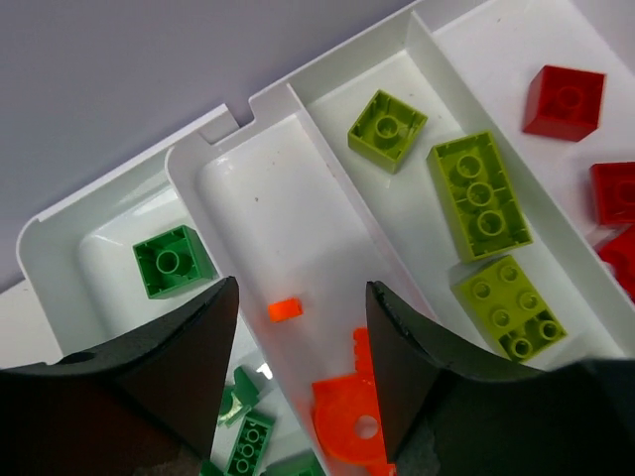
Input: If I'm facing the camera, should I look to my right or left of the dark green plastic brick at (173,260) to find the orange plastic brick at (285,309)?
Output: Left.
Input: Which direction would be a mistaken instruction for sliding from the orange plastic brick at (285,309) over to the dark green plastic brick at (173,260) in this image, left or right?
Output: Right.
